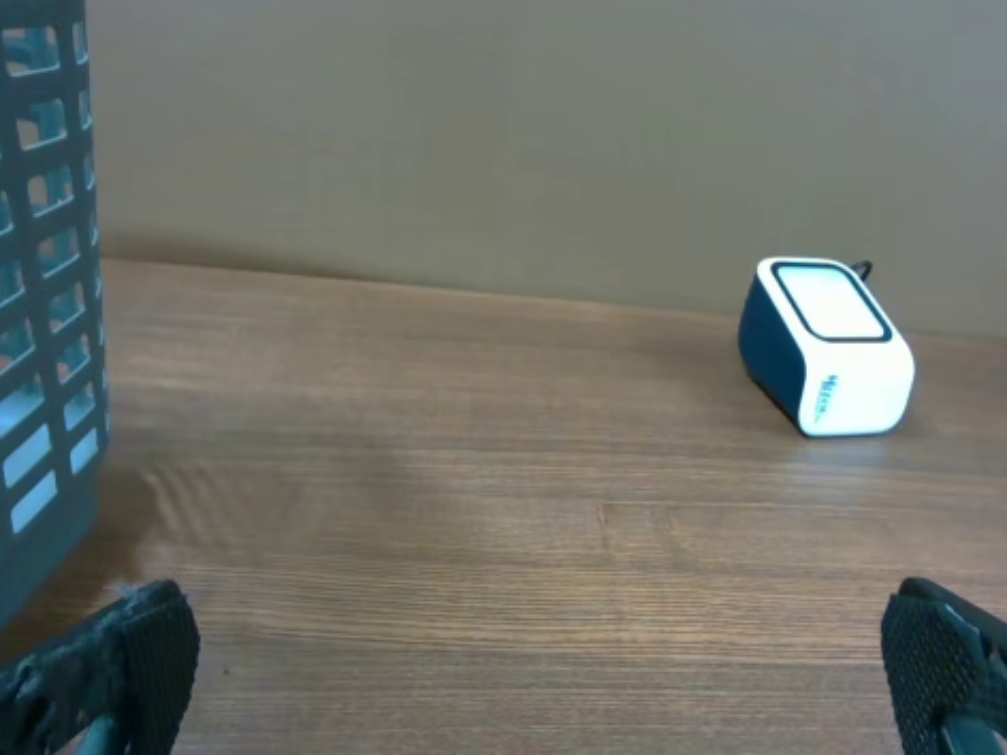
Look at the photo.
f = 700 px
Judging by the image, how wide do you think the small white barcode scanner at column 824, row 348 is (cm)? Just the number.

9.9

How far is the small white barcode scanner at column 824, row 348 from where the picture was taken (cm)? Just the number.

45.6

